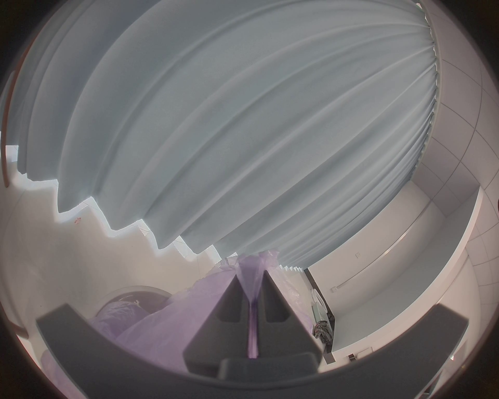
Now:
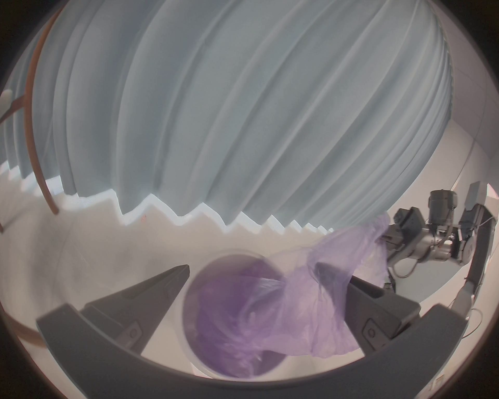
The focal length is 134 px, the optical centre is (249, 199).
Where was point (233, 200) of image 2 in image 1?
[169, 225]
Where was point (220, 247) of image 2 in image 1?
[148, 269]
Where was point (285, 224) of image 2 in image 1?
[224, 256]
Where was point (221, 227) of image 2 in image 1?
[153, 249]
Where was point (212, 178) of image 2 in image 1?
[153, 197]
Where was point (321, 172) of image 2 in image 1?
[266, 215]
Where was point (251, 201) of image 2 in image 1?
[190, 228]
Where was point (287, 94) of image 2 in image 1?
[245, 137]
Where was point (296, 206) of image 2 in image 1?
[236, 242]
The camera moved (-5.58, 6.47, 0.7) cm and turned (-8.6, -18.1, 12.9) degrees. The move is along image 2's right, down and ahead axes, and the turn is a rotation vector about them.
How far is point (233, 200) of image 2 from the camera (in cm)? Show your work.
In image 1: (169, 225)
Lens distortion: too large to triangulate
Depth ~ 50.5 cm
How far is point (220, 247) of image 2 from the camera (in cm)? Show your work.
In image 1: (148, 269)
Lens distortion: too large to triangulate
Depth ~ 50.0 cm
